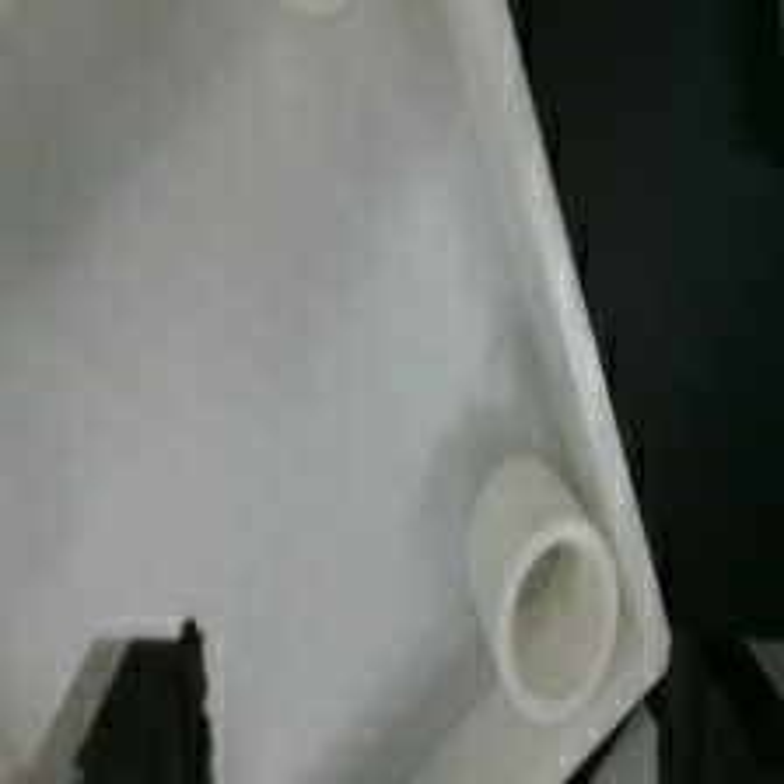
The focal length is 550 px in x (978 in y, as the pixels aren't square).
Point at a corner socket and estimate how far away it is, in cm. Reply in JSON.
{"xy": [554, 603], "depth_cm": 16.7}
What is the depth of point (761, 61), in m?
0.157
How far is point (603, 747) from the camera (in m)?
0.171
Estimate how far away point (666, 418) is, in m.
0.170
